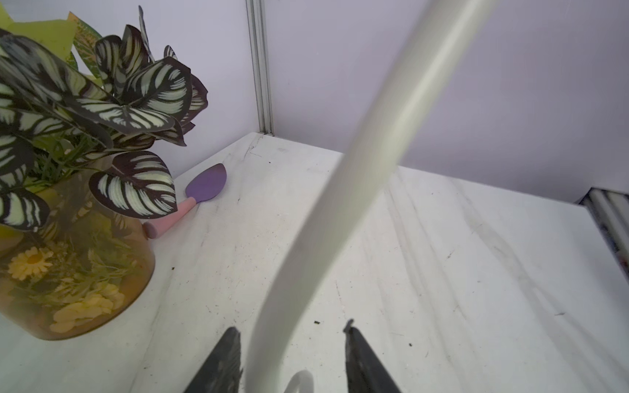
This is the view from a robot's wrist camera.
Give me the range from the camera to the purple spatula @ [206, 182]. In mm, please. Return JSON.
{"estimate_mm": 470}

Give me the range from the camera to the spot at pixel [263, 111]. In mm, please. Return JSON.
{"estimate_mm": 722}

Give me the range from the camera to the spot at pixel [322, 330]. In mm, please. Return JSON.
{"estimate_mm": 272}

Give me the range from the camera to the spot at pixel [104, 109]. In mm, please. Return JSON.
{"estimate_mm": 134}

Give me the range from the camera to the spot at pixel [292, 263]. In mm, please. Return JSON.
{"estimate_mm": 89}

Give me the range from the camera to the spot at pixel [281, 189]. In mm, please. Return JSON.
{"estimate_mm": 481}

